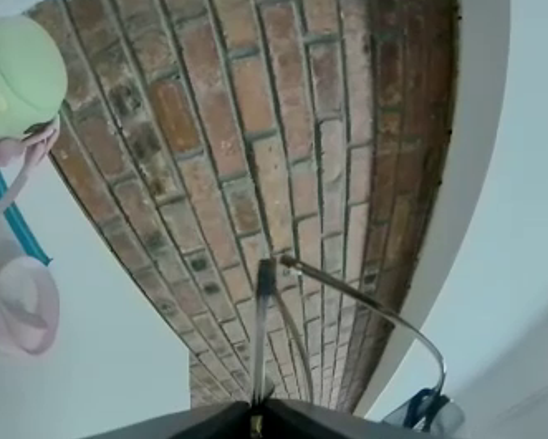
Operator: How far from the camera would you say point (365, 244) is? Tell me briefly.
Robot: It's roughly 60.0 centimeters from the lens.
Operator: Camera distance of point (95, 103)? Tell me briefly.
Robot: I'd estimate 31.0 centimeters.
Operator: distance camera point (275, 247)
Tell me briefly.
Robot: Point (275, 247) sits about 53.2 centimeters away.
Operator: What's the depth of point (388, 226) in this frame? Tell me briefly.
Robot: Looks like 58.6 centimeters.
